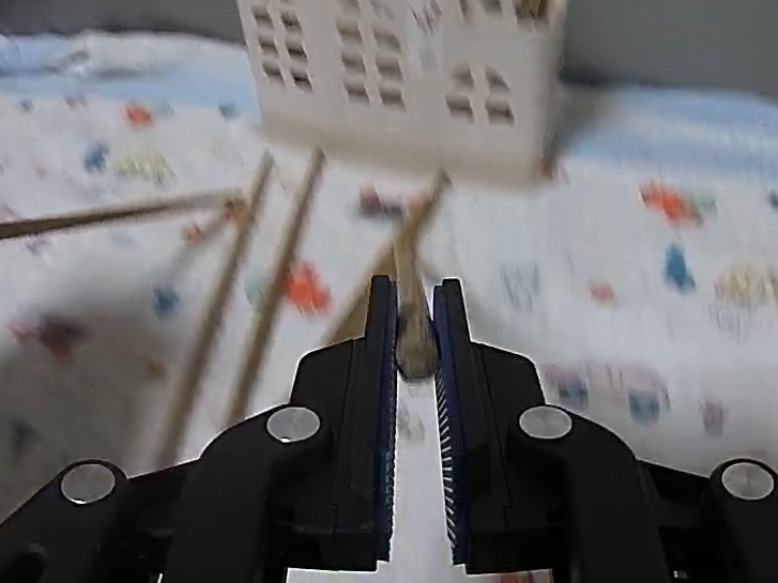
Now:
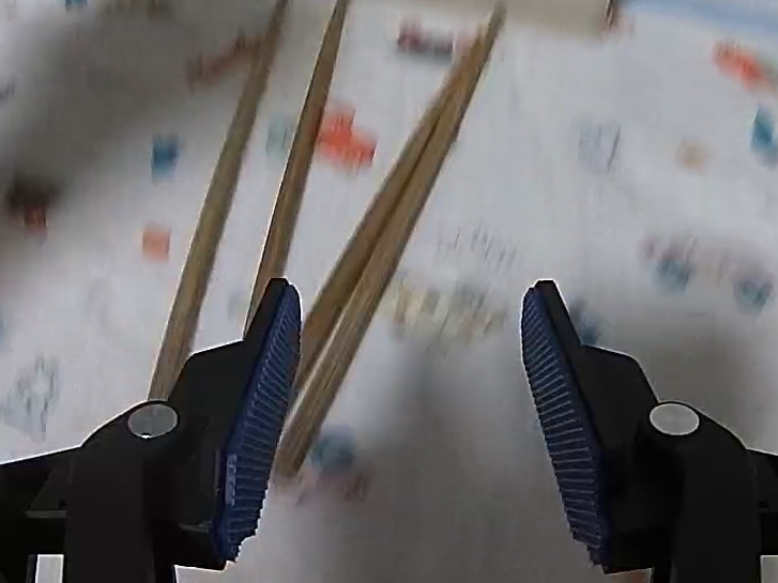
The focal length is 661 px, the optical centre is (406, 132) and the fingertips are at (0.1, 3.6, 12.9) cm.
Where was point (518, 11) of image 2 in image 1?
[460, 173]
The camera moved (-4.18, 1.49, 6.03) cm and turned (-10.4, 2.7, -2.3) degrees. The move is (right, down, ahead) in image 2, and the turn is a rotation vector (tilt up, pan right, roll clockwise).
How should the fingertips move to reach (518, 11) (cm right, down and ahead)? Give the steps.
Same point in image 1: (460, 173)
Lens distortion: small
With the camera's turn undone = (460, 173) rotated by (10.4, -2.7, 2.3) degrees = (430, 54)
Parallax in x = 430 − 518 = -88 px
Pixels from centre = 430 − 406 = 24 px
Depth = (focal length × move right − pixels from centre × move ahead) / parallax = (661 × (-4.18) − 24 × 6.03) / (-88) = (-2762.98 − 144.72) / (-88) = -2907.7 / (-88) = 33.0 cm
Right of the camera ≈ 5.7 cm
Down from the camera ≈ -6.2 cm
Offset = (right, down, depth) − fingertips = (5.7, -6.2, 33.0) − (0.1, 3.6, 12.9) = (5.6, -9.8, 20.1) cm
Between the fingers? no
